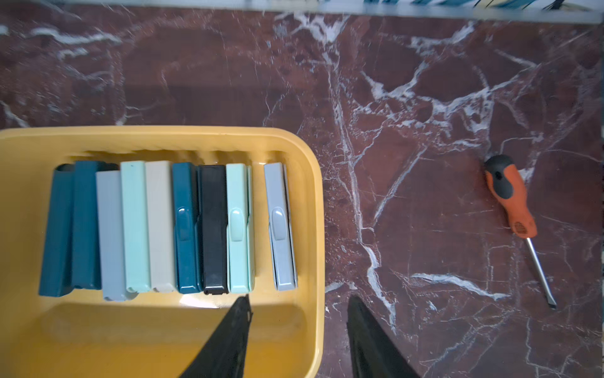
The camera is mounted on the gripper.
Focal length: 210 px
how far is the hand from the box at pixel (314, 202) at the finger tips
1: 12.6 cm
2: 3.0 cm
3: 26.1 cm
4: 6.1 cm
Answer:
1
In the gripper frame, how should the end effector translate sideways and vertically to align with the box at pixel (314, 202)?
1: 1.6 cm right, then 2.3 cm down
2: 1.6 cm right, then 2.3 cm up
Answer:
1
